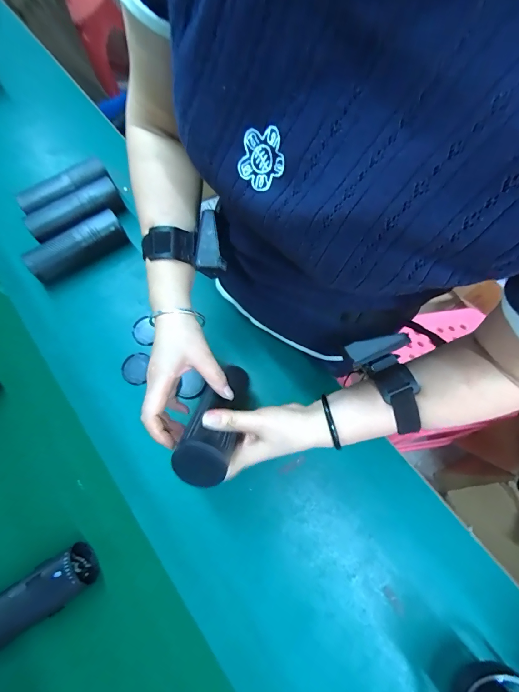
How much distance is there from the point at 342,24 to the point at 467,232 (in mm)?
113

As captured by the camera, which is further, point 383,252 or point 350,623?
point 350,623

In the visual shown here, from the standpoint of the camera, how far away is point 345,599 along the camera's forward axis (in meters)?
0.410

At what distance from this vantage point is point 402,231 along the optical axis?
0.173 metres

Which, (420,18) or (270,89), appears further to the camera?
(270,89)

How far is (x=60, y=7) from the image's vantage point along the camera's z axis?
3.772 ft

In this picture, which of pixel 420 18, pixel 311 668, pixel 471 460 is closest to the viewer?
pixel 420 18

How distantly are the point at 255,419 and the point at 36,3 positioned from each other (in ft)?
5.033

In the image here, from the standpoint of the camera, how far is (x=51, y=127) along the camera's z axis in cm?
107.6

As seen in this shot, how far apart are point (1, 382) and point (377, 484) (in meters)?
0.596

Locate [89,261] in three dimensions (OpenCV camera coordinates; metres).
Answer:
(-0.301, -0.149, 0.572)

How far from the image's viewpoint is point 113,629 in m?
0.418

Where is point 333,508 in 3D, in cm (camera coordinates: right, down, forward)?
(10.2, 22.3, 44.6)

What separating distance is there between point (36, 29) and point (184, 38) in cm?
132.8

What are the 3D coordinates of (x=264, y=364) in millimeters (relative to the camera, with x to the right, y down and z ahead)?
(8, 30, 522)

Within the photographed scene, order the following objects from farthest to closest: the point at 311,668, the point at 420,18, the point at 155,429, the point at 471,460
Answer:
the point at 471,460, the point at 311,668, the point at 155,429, the point at 420,18

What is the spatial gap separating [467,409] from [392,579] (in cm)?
28.1

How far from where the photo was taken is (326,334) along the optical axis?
40.8cm

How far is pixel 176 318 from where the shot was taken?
34.3cm

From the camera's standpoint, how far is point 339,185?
18.3 centimetres

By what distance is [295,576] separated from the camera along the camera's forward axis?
1.381ft

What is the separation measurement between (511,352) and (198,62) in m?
0.322
